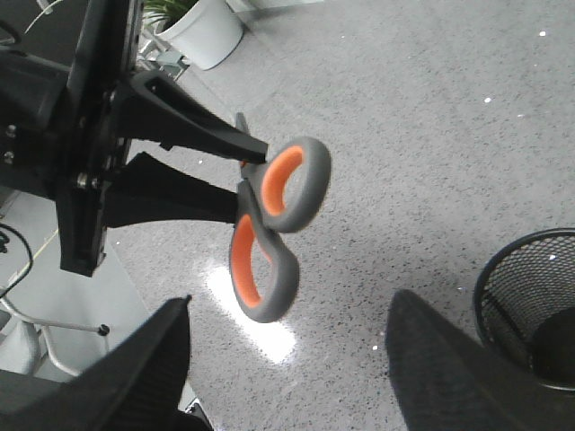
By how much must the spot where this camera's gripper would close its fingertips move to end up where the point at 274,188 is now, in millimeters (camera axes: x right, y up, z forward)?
(-7, 39, 58)

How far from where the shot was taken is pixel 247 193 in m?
0.203

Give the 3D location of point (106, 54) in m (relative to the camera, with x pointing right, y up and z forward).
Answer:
(-0.079, 0.065, 0.189)

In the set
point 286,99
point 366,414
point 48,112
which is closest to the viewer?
point 48,112

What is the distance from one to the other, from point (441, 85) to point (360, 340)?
12.16 inches

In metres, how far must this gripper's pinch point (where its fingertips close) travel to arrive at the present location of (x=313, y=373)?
0.302

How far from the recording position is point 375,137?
531 mm

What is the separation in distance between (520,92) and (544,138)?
0.070 m

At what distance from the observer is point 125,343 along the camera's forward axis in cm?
8.9

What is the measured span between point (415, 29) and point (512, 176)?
12.43 inches

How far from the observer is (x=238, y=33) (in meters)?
1.041

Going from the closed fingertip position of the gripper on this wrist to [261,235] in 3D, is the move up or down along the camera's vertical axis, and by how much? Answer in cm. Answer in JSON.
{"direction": "up", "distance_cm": 2.0}

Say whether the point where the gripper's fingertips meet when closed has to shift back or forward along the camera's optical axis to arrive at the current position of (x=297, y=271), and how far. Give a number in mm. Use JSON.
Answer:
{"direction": "forward", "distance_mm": 42}

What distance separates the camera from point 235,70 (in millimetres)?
944

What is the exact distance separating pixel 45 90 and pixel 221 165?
1.784ft

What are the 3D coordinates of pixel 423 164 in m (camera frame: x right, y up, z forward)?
(0.138, 0.043, 0.458)

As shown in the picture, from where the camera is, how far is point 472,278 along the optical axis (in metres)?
0.355

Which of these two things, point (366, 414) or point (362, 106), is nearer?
point (366, 414)

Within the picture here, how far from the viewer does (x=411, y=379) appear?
0.097m

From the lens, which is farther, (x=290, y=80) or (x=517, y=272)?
(x=290, y=80)

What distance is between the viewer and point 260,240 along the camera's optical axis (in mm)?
172

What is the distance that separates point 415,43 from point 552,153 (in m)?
0.283

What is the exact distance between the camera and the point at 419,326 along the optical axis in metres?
0.092

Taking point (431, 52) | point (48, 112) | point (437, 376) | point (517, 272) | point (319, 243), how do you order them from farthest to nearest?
1. point (431, 52)
2. point (319, 243)
3. point (517, 272)
4. point (48, 112)
5. point (437, 376)

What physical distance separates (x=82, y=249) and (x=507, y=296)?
24.4 centimetres

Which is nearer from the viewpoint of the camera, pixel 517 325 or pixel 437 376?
pixel 437 376

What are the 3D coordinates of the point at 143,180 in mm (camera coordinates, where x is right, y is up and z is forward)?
(-72, 13, 216)
